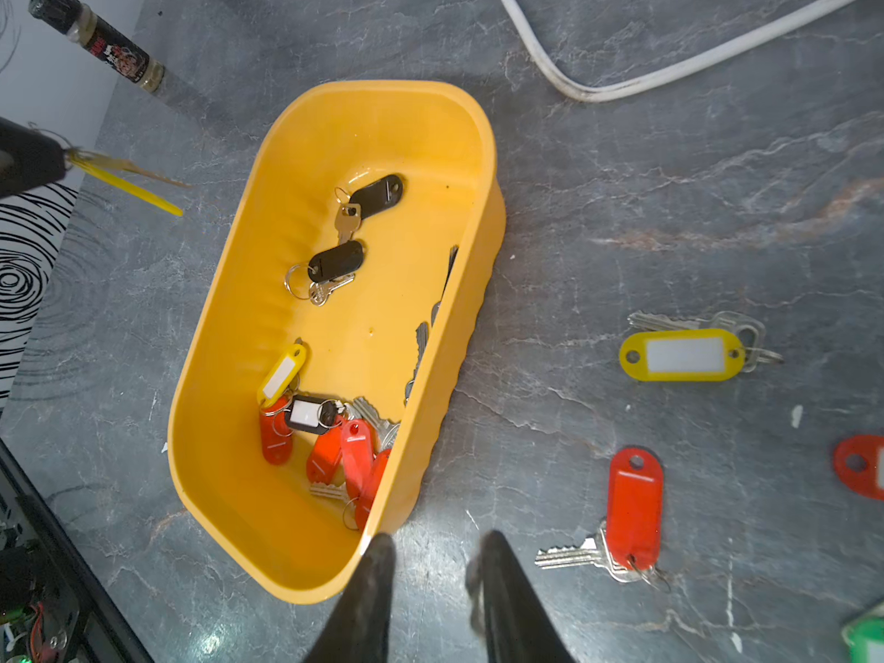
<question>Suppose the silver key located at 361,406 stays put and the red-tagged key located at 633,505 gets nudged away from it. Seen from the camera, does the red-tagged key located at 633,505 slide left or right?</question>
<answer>right</answer>
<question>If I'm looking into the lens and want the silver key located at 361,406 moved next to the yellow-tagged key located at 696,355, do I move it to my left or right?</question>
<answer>left</answer>
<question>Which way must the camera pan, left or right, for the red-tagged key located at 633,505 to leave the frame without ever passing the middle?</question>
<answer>left</answer>
